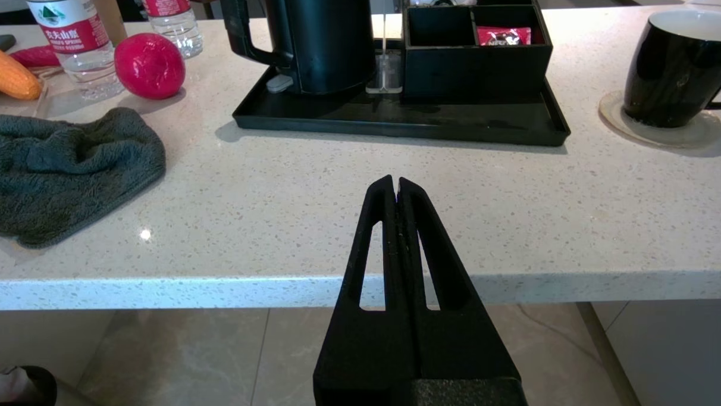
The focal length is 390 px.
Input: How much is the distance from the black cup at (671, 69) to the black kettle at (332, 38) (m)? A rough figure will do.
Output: 0.35
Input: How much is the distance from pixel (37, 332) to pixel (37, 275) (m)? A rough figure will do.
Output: 1.00
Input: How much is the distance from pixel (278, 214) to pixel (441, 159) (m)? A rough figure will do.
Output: 0.17
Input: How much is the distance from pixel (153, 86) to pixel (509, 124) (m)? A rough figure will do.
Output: 0.43
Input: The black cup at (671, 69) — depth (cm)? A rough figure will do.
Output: 38
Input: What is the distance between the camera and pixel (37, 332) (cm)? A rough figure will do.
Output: 104
